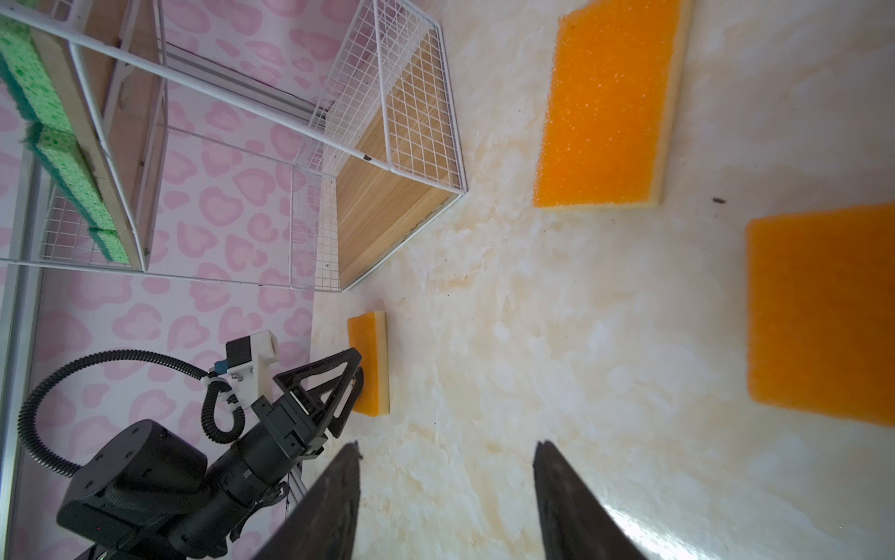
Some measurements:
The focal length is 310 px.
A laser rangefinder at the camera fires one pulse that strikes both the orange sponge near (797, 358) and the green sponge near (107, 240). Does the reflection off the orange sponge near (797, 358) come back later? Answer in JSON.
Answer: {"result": "no"}
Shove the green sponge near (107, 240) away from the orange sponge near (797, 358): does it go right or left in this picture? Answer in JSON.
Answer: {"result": "left"}
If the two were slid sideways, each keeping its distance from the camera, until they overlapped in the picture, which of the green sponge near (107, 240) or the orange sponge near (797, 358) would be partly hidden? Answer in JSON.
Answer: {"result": "the green sponge"}
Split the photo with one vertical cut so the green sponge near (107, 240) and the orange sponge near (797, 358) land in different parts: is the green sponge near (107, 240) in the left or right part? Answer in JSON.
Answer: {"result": "left"}
